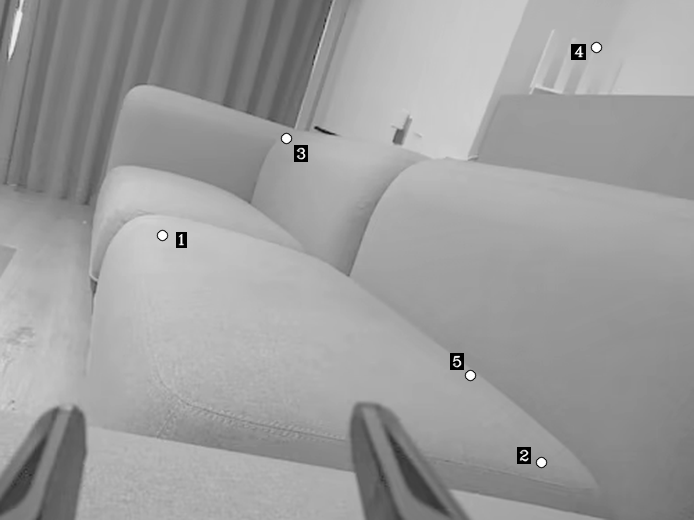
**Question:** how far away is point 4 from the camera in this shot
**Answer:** Roughly 6.9 feet.

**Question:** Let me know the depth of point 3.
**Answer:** Roughly 9.1 feet.

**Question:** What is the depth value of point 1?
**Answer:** Roughly 4.3 feet.

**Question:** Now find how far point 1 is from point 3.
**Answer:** Roughly 4.9 feet.

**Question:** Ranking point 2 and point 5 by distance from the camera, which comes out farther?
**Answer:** Point 5.

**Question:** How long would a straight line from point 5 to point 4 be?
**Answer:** Roughly 4.6 feet.

